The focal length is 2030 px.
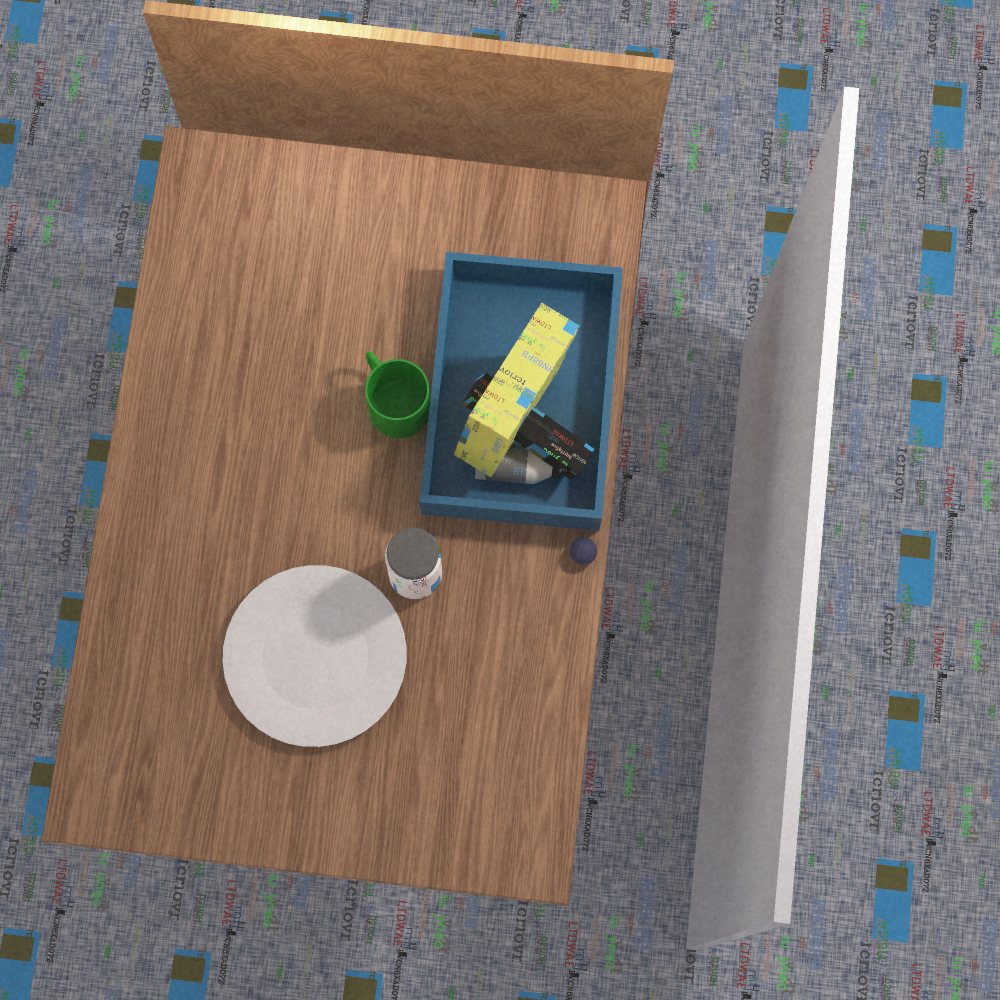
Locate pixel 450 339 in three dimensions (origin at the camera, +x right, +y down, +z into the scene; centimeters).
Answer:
(-7.4, -23.9, 302.2)

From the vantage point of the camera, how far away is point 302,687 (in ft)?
9.49

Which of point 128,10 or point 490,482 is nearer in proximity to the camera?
point 490,482

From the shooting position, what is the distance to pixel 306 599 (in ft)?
9.58

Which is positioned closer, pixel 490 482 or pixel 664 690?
pixel 490 482

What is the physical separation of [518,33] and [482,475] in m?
1.33

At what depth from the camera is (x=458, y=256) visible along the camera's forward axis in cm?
297.8

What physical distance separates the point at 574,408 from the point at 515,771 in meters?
0.54

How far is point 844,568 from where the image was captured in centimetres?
368.5

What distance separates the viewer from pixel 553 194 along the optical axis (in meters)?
3.08

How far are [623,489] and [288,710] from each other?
1.04 m

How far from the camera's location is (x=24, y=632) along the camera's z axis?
11.951ft

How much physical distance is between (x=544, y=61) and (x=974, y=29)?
4.524 ft

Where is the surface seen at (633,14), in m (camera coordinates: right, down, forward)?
(0.260, -0.944, 3.951)

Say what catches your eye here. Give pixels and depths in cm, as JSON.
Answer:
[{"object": "box", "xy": [515, 389], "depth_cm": 278.8}, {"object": "ball", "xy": [583, 551], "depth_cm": 290.8}]

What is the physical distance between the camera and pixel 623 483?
146.46 inches

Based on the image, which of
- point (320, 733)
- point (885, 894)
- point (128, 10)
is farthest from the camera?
point (128, 10)

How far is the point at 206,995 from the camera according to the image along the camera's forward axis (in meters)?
3.49
